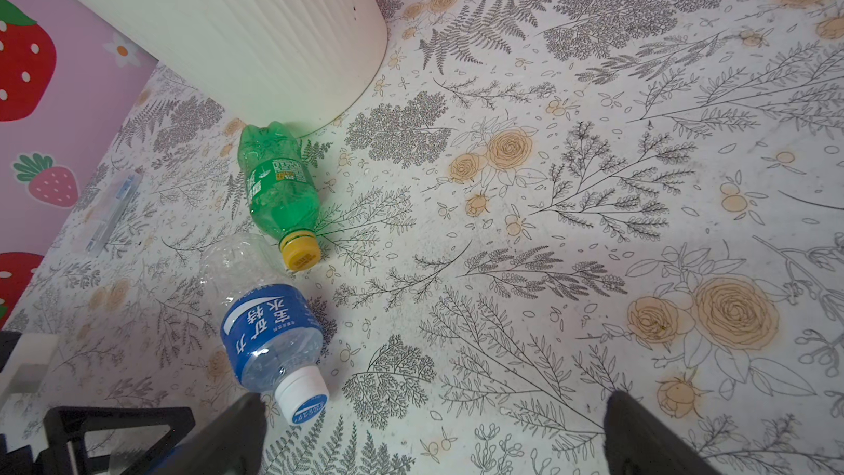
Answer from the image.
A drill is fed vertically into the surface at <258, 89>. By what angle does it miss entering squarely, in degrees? 85°
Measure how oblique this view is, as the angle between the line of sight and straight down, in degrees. 34°
